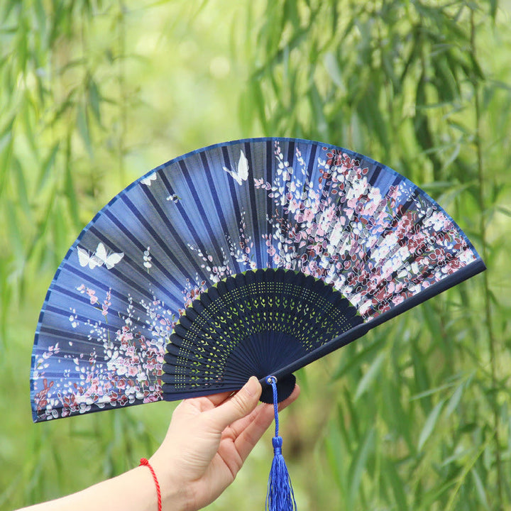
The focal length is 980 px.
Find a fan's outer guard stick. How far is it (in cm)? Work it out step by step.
Pixel: (382, 319)
Opposite edges: (261, 382), (482, 263)
Apparent size = √((482 − 261)² + (382 − 263)²) = 251 px
True size ≈ 19.6 cm
Distance = focal length × true size / apparent size = 980 × 19.6 / 251 = 76.5 cm
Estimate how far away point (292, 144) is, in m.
0.796
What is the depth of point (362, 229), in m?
0.802
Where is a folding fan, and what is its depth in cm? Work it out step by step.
Pixel: (236, 273)
Opposite edges: (34, 344), (438, 206)
Apparent size = √((438 − 34)² + (344 − 206)²) = 427 px
True size ≈ 34.6 cm
Distance = focal length × true size / apparent size = 980 × 34.6 / 427 = 79.4 cm
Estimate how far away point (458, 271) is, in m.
0.772
